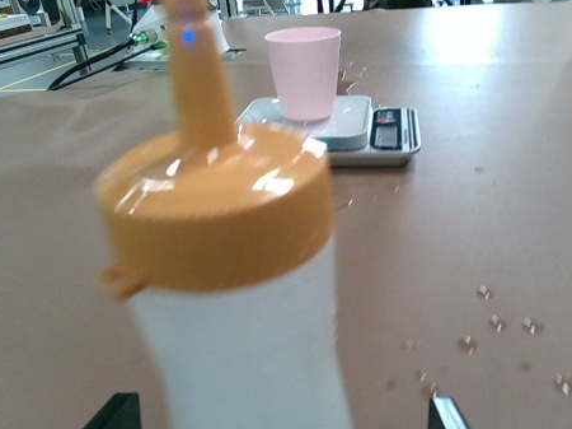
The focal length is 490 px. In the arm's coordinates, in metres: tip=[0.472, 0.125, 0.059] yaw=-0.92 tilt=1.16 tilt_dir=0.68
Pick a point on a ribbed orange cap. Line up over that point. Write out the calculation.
Ribbed orange cap: pixel (217, 205)
Where the gripper would land: (288, 406)
Gap right in the image ≈ -0.001 m
Gap up in the image ≈ -0.032 m (measured in the arm's xy plane; from this camera angle, the point appears above the landing spot)
Image right, in the arm's axes = (cos(yaw), sin(yaw)) = (cos(-0.92), sin(-0.92)) = (0.606, -0.796)
Image up, in the arm's axes = (-sin(yaw), cos(yaw)) = (0.796, 0.606)
Move = gap right × image right + gap up × image up = -0.001 × (0.606, -0.796) + (-0.032) × (0.796, 0.606) = (-0.026, -0.019) m
Goal = tip + move = (0.472, 0.125) + (-0.026, -0.019) = (0.446, 0.106) m
Length of the move = √((-0.026)² + (-0.019)²) = 0.032 m
Already lined up (within 0.02 m)? 0.032 ≥ 0.02, so no
